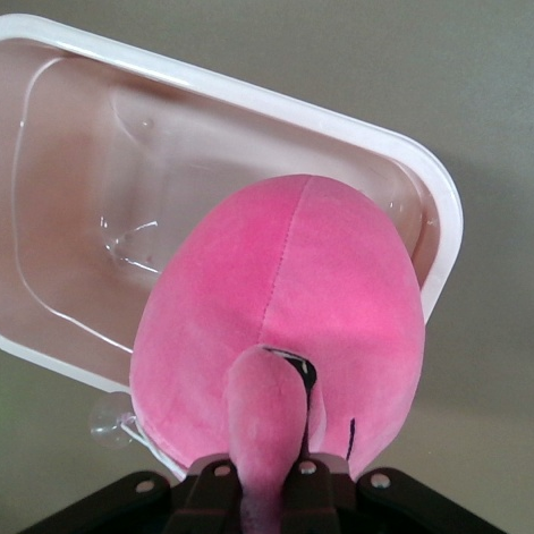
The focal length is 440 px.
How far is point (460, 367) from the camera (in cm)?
42.8
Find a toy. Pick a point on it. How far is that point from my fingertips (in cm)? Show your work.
Where the fingertips would meet: at (275, 433), depth ≈ 16.4 cm
Toy: at (293, 280), depth ≈ 17.4 cm
Forward = object depth - fingertip depth = 17.4 - 16.4 = 1.0 cm
Right of the fingertips ≈ 0.6 cm
Down from the fingertips ≈ -5.7 cm
Straight-line distance = √(forward² + right² + down²) = √(1.0² + 0.6² + (-5.7)²) = 5.8 cm
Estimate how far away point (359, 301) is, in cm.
17.8
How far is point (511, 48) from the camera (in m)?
0.336
